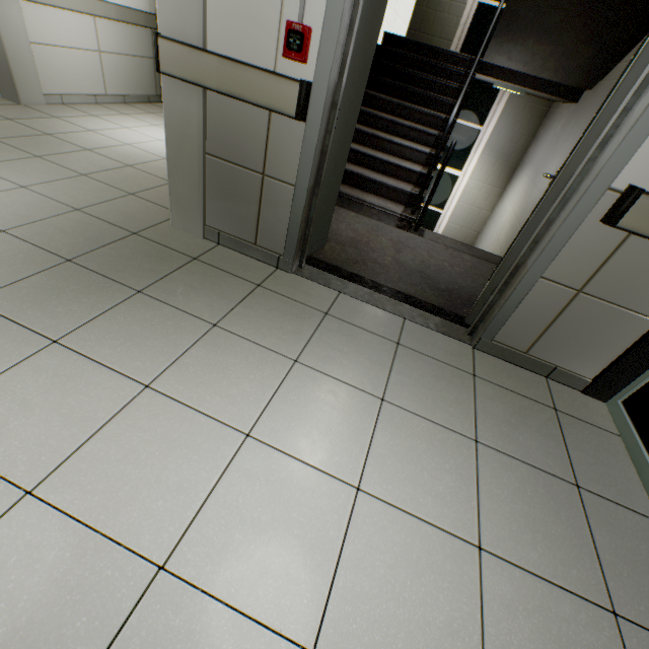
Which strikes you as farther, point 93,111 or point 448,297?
point 93,111

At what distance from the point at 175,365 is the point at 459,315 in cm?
203

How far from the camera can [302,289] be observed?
2.29 m

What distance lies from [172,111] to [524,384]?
281 centimetres

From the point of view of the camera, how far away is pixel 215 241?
8.14 feet

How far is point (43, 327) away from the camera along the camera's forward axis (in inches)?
60.5

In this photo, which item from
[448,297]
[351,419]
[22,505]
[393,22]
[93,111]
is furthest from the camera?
[393,22]

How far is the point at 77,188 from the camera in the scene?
8.66 feet

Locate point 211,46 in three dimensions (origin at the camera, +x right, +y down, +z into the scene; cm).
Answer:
(-62, -153, 179)

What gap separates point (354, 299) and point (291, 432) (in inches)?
46.7

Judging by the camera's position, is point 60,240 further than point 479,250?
No

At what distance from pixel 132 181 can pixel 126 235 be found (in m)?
1.05

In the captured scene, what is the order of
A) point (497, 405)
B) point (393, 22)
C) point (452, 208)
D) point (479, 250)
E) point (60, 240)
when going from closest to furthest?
1. point (497, 405)
2. point (60, 240)
3. point (479, 250)
4. point (393, 22)
5. point (452, 208)

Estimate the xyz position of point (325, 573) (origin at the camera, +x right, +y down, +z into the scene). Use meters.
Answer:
(0.00, 0.82, 1.06)

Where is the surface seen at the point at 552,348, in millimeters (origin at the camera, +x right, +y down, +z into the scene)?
(1447, 151, 2062)

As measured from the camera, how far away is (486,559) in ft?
3.98

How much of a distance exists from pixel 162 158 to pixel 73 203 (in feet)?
4.87

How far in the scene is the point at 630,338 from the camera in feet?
6.15

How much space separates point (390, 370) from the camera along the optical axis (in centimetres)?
187

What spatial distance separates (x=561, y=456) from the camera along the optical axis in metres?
1.68

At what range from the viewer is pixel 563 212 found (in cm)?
171

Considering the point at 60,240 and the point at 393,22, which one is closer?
the point at 60,240

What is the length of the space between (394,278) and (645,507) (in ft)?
6.48
